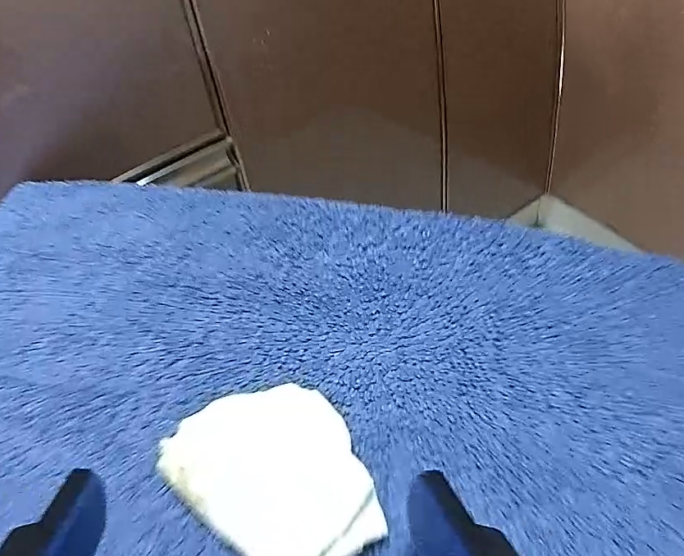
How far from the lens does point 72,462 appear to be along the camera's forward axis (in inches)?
6.20

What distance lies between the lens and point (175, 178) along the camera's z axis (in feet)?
1.480

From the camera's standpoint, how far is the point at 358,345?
18.6 centimetres

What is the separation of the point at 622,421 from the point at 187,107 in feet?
1.355

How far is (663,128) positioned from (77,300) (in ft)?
2.621

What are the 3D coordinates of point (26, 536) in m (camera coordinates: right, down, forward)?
(-0.057, 0.047, 0.071)

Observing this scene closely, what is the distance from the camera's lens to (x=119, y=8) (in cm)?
33.8

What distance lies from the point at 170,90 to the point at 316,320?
31.1 centimetres

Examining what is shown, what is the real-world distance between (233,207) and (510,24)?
58.5 cm

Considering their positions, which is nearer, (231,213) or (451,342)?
(451,342)

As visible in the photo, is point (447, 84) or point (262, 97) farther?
point (447, 84)

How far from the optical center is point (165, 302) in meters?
0.215

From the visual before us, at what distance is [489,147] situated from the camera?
742 millimetres

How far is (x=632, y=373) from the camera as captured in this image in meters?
0.165

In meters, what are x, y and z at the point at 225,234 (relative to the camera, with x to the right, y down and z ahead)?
(-0.056, -0.022, 0.244)

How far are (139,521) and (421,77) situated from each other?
22.76 inches

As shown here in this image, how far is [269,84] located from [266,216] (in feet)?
0.890

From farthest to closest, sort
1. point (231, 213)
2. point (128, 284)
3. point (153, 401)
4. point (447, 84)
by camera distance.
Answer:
point (447, 84)
point (231, 213)
point (128, 284)
point (153, 401)

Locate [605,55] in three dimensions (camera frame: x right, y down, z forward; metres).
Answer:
(0.424, -0.357, 0.661)

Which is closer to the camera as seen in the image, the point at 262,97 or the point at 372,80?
the point at 262,97

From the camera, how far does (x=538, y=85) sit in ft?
2.447

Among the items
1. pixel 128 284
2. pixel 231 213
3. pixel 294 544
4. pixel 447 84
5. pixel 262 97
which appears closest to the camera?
pixel 294 544

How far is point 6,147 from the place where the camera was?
33.3 centimetres
